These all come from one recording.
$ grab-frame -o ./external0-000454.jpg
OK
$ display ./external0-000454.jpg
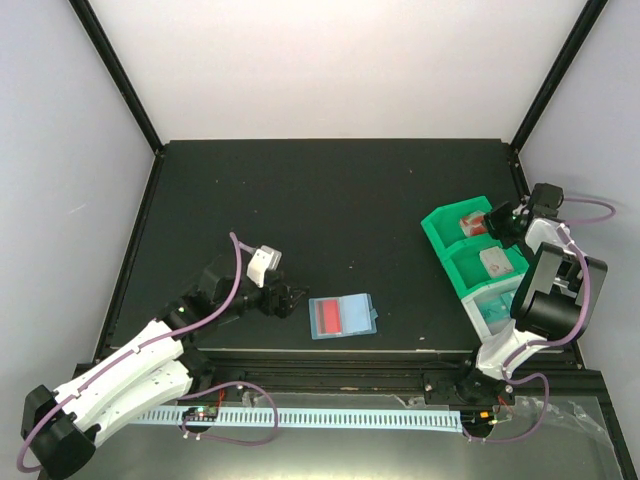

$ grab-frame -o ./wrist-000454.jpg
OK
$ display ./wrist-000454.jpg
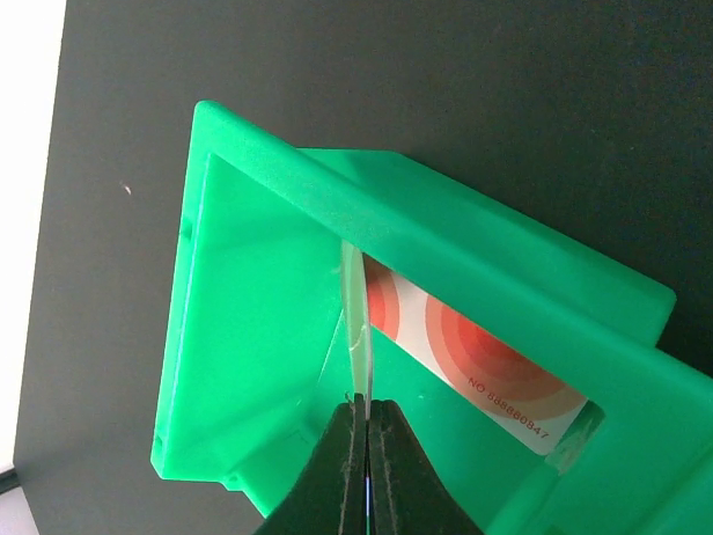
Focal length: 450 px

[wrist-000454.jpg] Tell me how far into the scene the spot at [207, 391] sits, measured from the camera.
That's 159 mm.
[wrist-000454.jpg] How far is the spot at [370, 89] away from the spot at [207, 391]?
126 mm or so.
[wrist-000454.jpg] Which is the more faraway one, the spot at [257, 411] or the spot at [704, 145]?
It's the spot at [257, 411].
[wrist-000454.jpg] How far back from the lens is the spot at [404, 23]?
It's 157 mm away.
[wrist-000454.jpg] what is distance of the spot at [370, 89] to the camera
Approximately 171 mm.
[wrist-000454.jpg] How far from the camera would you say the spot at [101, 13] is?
301 mm or so.
